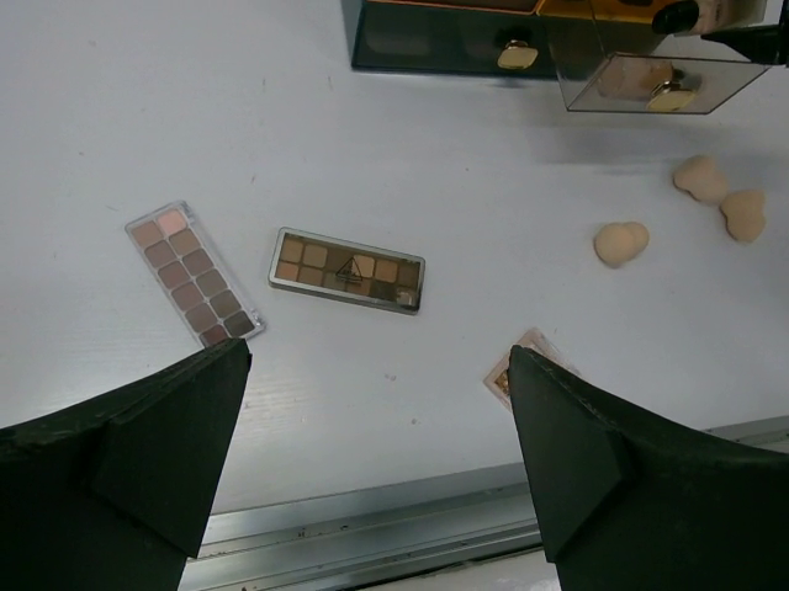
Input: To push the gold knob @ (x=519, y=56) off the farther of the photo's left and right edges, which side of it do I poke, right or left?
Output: Right.
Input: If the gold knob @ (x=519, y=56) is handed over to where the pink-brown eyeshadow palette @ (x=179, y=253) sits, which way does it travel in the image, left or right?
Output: Left.
